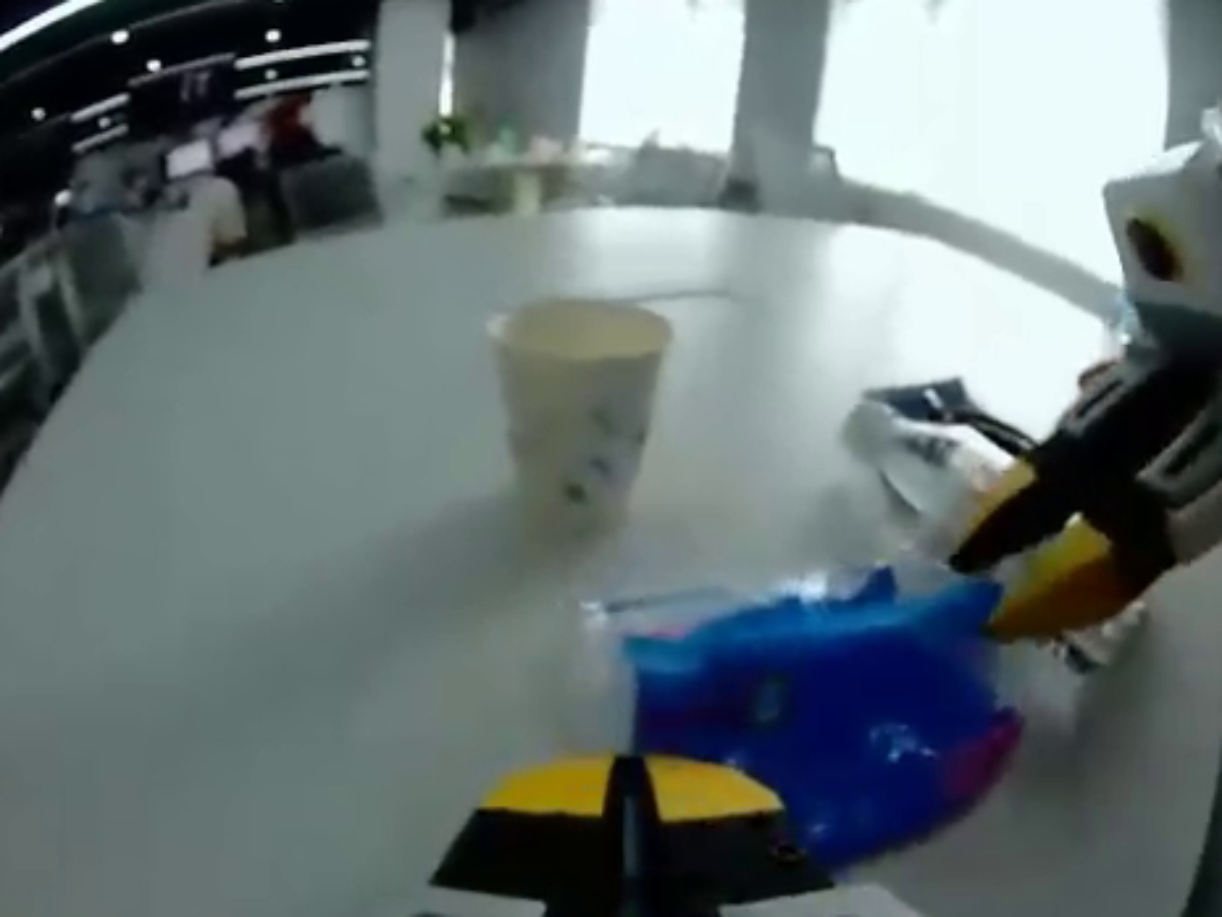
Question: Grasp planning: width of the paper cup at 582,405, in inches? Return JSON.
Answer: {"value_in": 2.2}

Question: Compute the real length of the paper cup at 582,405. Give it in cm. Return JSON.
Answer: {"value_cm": 10.2}

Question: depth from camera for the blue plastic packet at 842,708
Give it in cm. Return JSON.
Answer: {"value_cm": 12.9}

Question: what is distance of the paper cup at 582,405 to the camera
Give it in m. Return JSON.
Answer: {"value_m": 0.194}

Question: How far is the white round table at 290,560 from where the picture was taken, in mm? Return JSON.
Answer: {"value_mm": 202}

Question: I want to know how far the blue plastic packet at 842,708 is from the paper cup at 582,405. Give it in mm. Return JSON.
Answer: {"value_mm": 130}

